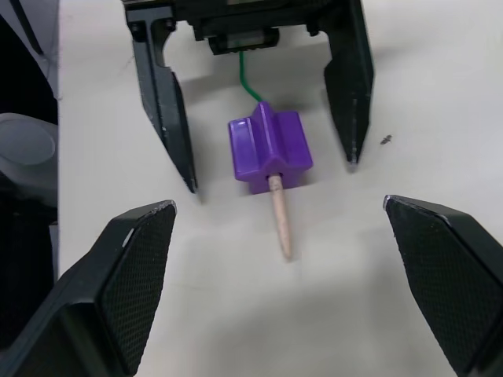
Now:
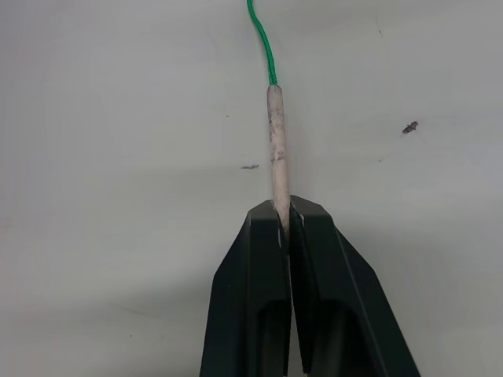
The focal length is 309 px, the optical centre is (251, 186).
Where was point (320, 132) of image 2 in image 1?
[342, 175]
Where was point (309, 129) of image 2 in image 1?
[333, 174]
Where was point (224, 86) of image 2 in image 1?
hidden
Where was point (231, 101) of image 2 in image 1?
hidden
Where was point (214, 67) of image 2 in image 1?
hidden
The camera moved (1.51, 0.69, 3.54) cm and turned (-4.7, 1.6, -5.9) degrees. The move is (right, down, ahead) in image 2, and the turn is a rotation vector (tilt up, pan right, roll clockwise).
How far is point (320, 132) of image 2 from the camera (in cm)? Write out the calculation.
Match in image 1: (342, 175)
Lens distortion: small
Without the rotation = (342, 175) rotated by (4.7, -1.6, 5.9) degrees = (335, 159)
Shift in y = 159 - 132 = 27 px
Pixels from centre = 159 - 186 = -27 px
Depth = (focal length * move down - pixels from centre * move ahead) / shift = (309 * 0.69 - (-27) * 3.54) / 27 = (213.21 - (-95.58)) / 27 = 308.79 / 27 = 11.4 cm
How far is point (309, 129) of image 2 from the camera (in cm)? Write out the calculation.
Match in image 1: (333, 174)
Lens distortion: small
Without the rotation = (333, 174) rotated by (4.7, -1.6, 5.9) degrees = (326, 157)
Shift in y = 157 - 129 = 28 px
Pixels from centre = 157 - 186 = -29 px
Depth = (focal length * move down - pixels from centre * move ahead) / shift = (309 * 0.69 - (-29) * 3.54) / 28 = (213.21 - (-102.66)) / 28 = 315.87 / 28 = 11.3 cm
